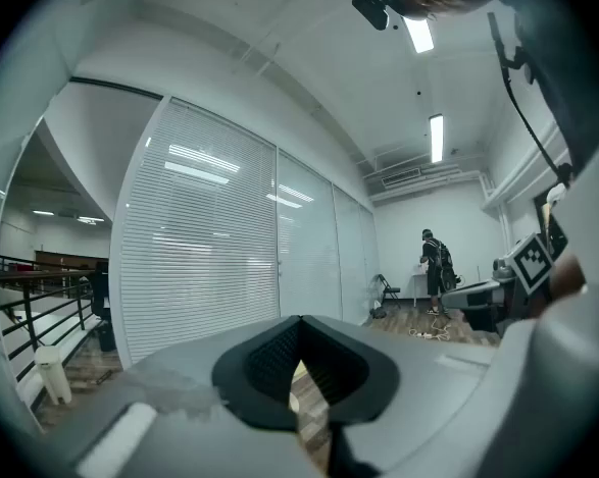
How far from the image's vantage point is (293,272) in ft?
5.186

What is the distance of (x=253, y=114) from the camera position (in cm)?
138.2

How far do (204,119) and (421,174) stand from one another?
177.08 inches

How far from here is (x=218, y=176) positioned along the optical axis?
3.614 feet

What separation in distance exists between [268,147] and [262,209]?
2.487 ft

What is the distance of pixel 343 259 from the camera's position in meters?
2.396

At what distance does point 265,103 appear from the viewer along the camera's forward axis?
1.533m

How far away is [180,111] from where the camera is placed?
2.751 feet

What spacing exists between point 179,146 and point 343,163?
2.878 m

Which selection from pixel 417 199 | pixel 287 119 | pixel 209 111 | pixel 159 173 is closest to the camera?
pixel 159 173

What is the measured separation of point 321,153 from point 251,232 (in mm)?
1891

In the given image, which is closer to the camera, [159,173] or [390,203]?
[159,173]

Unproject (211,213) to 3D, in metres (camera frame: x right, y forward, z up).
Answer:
(-0.657, 1.044, 0.190)

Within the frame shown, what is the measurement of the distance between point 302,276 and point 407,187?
3.618 metres

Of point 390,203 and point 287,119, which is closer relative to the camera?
point 287,119

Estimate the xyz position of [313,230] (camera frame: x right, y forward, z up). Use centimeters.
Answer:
(17.9, 191.7, 10.2)

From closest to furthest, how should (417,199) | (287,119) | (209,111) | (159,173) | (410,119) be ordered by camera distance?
(159,173) → (209,111) → (287,119) → (410,119) → (417,199)

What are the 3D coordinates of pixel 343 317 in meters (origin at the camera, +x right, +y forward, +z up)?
(0.690, 2.231, -1.230)

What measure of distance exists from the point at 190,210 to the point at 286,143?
141.1 cm

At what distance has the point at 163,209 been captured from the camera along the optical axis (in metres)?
0.792

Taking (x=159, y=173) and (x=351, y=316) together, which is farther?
(x=351, y=316)

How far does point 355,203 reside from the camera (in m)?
3.100

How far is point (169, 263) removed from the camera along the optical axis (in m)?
0.798
